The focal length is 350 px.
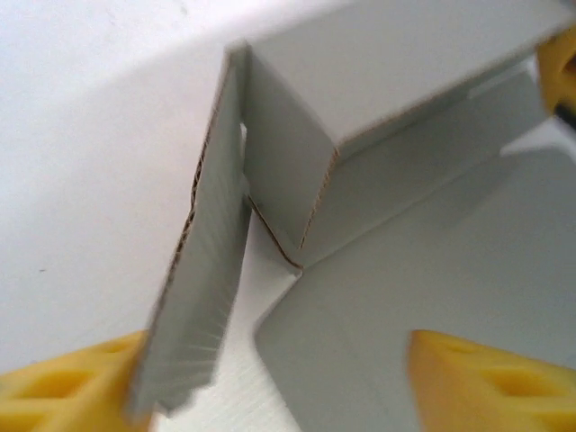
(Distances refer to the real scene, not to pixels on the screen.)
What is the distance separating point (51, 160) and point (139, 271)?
70 millimetres

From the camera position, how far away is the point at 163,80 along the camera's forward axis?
0.612 ft

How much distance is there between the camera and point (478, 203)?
19.6 centimetres

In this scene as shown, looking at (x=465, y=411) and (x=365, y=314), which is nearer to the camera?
(x=465, y=411)

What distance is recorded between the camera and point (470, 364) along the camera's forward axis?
7.1 centimetres

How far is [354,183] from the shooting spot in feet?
0.617

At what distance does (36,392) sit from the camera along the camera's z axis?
67 millimetres

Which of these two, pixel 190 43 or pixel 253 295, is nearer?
pixel 253 295

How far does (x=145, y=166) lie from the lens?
0.176 metres

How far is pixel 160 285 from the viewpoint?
16.6 centimetres

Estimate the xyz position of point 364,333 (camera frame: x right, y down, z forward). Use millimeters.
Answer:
(40, 58, 174)

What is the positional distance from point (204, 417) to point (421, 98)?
0.155m

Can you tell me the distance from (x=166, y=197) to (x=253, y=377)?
0.096 m

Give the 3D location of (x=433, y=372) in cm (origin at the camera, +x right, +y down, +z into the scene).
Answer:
(3.4, 3.6, 8.0)

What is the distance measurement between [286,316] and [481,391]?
0.115 metres

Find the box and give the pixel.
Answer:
[387, 63]

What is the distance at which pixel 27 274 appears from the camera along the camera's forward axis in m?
0.160

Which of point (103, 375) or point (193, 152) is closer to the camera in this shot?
point (103, 375)
